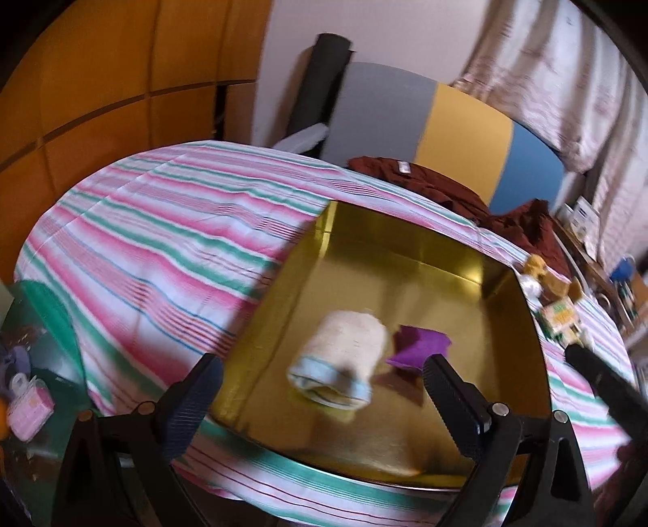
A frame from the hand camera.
[request] i need the depth for pixel (450,261)
Give it in centimetres. No need to be exact.
[reply] 31 centimetres
[request] What's the z-distance of pixel (516,397) from the camera? Give it in centimetres. No need to be exact.
[reply] 19 centimetres
[request] Depth reading at pixel (523,307)? Give it in centimetres. No need to be exact.
[reply] 23 centimetres
[request] Next: pixel (333,286) or pixel (478,157), which is closer to the camera?
[reply] pixel (333,286)
[request] Tell me how far into the scene pixel (436,217) sits, measured from the camera. Give it in centimetres. No need to be exact.
[reply] 43 centimetres
[request] distance camera pixel (428,400)
Give it in centimetres. No need to be exact.
[reply] 19 centimetres
[request] How far is pixel (450,261) located from pixel (333,286)? Give it in centimetres. No need to be exact.
[reply] 17 centimetres
